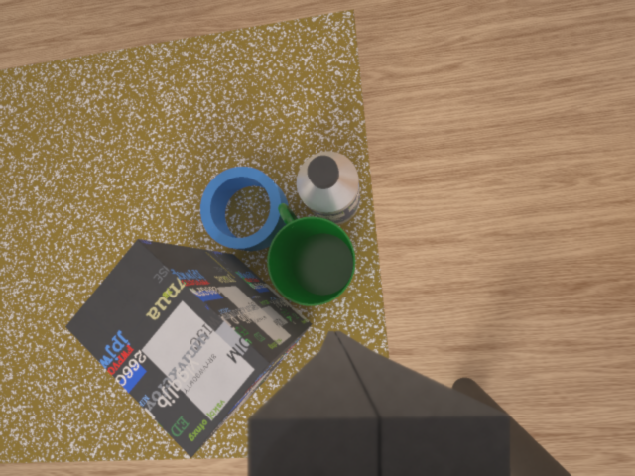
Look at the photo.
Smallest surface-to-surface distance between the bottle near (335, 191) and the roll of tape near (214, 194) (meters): 0.03
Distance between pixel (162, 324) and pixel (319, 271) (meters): 0.23
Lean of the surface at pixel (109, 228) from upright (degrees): 90
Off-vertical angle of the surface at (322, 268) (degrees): 90
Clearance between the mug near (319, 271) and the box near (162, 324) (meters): 0.02
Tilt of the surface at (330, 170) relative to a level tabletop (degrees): 0
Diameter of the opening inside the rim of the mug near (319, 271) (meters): 0.09
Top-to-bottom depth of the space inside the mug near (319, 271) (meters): 0.10
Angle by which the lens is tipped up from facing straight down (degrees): 10
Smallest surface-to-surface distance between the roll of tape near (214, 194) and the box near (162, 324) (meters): 0.01
